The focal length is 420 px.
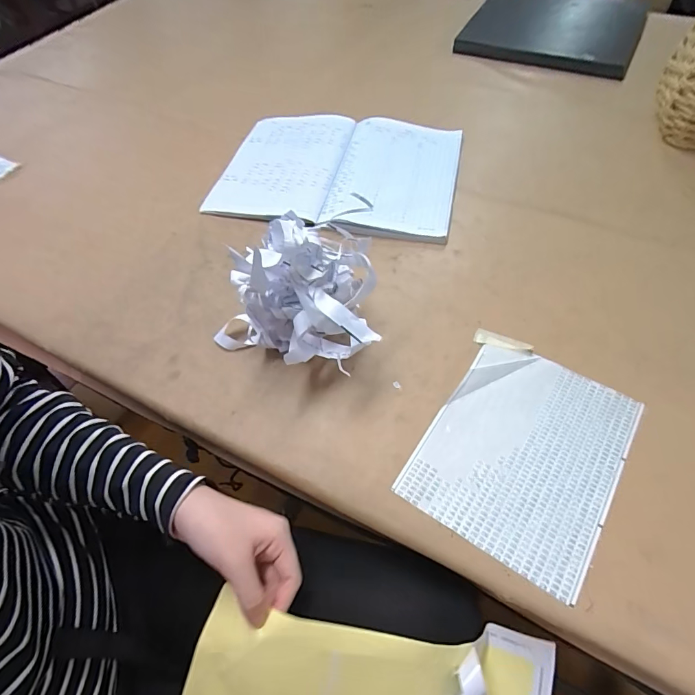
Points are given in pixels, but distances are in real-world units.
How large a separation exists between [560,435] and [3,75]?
1.15 m

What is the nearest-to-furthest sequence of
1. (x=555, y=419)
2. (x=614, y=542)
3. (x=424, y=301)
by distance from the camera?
(x=614, y=542), (x=555, y=419), (x=424, y=301)

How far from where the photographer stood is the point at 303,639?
0.31 m

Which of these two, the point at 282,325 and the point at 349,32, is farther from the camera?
the point at 349,32

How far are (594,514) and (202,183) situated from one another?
622mm

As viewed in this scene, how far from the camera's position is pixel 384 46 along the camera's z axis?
0.81 meters

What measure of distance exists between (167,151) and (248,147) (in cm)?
13.3

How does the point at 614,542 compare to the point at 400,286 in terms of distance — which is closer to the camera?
the point at 614,542

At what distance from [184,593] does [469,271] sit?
469 millimetres

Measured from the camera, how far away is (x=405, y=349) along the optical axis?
1.472 ft

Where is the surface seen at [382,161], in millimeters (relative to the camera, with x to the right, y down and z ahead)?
(49, -262, 605)

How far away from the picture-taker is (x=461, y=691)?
0.32 meters

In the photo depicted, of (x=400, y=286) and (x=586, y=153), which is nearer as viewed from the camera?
(x=400, y=286)

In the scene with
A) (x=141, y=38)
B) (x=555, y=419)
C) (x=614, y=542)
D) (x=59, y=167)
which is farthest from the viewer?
(x=141, y=38)

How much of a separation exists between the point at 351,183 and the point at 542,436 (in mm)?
408

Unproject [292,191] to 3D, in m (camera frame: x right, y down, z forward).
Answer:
(-0.077, -0.214, 0.585)

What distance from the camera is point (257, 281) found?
0.36 m

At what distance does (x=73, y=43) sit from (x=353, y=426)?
3.563 ft

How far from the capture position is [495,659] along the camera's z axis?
1.154 ft

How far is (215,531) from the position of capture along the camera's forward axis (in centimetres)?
31.2

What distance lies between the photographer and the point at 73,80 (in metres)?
0.83

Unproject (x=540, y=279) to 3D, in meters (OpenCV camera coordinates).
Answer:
(0.224, -0.078, 0.493)

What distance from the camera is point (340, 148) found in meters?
0.63
